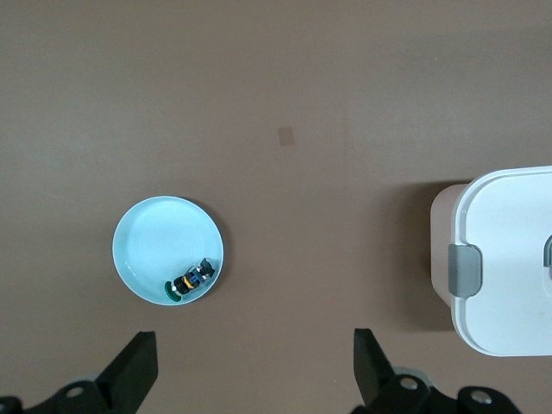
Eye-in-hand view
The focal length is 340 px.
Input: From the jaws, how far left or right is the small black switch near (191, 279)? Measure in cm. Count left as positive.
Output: 12.9
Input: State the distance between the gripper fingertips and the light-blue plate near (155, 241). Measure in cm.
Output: 44.9
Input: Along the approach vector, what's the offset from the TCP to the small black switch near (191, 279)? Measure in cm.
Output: 36.3
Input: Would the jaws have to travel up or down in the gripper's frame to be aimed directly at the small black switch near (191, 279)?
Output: down
